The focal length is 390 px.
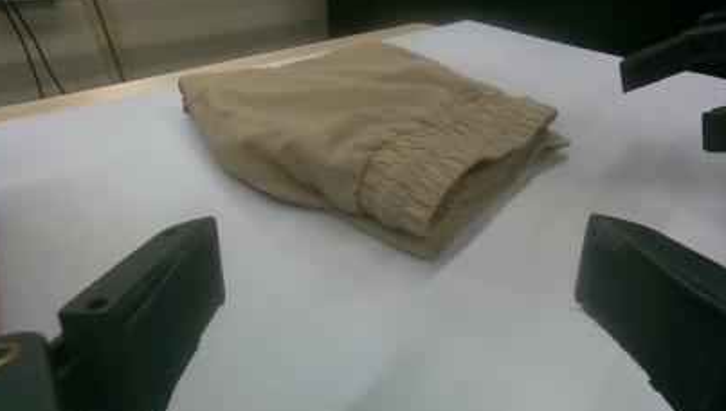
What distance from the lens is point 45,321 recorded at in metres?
0.171

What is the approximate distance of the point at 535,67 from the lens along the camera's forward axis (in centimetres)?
47.8

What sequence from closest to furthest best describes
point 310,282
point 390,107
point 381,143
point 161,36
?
point 310,282 < point 381,143 < point 390,107 < point 161,36

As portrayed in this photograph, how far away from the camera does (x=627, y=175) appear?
289mm

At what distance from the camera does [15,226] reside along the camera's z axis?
220 mm

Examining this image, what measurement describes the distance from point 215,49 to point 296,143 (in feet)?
4.806

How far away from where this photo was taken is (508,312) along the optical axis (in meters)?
0.186

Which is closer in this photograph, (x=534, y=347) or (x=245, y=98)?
(x=534, y=347)

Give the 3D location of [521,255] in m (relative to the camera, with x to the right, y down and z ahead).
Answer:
(0.088, 0.028, 0.218)

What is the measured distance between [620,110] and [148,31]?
141.5 cm

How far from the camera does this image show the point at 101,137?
305 mm

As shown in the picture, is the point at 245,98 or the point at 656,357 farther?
the point at 245,98

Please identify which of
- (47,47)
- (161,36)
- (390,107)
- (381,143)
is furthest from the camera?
(161,36)

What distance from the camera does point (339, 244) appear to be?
0.219m

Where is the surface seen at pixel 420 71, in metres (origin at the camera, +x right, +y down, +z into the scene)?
(0.043, -0.100, 0.290)

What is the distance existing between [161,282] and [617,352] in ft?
0.611

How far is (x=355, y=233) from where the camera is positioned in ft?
0.744

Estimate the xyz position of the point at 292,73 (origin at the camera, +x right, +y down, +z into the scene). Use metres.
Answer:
(-0.054, -0.103, 0.301)

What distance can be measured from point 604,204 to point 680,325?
0.224 metres

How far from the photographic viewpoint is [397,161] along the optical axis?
212 millimetres

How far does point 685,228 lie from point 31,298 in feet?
1.196

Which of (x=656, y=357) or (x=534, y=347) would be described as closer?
(x=656, y=357)

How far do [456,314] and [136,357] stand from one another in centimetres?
14.9
